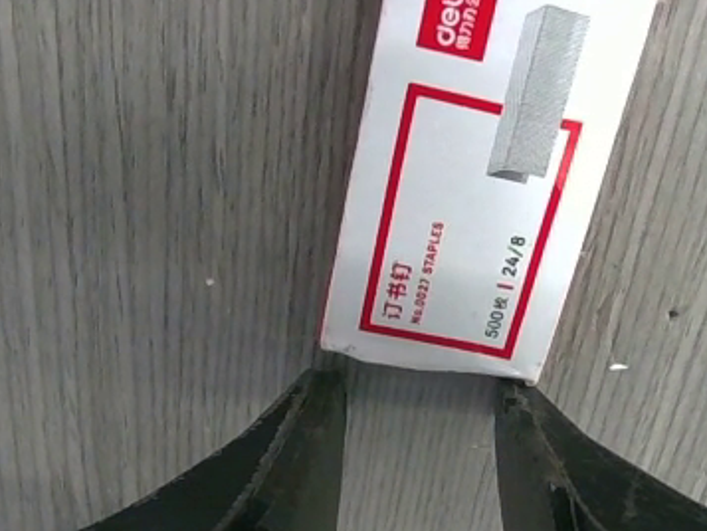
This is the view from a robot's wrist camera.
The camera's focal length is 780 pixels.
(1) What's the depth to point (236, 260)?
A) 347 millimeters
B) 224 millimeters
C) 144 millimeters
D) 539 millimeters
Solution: C) 144 millimeters
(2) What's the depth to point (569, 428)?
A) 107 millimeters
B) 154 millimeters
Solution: A) 107 millimeters
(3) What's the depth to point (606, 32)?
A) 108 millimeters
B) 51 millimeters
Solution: A) 108 millimeters
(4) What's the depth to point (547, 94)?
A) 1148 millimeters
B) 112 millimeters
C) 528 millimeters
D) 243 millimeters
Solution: B) 112 millimeters
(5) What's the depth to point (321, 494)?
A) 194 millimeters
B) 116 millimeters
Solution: B) 116 millimeters
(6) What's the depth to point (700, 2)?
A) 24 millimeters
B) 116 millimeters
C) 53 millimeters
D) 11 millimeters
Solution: B) 116 millimeters
